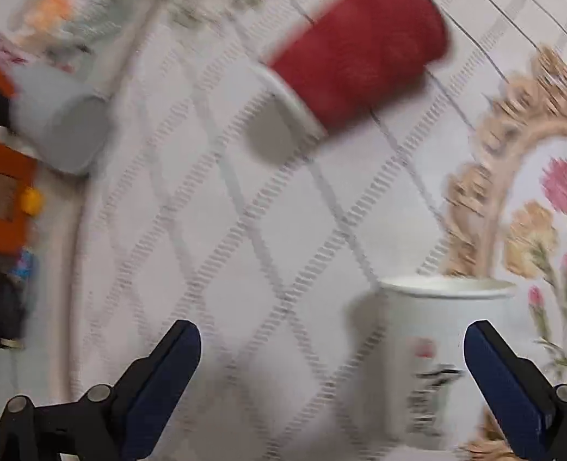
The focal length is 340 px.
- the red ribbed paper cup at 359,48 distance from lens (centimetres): 17.3
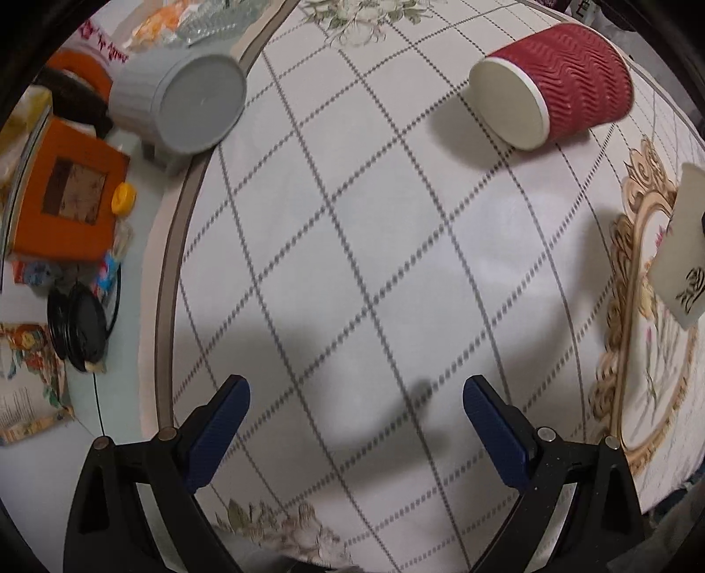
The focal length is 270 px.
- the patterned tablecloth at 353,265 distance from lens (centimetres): 14.7
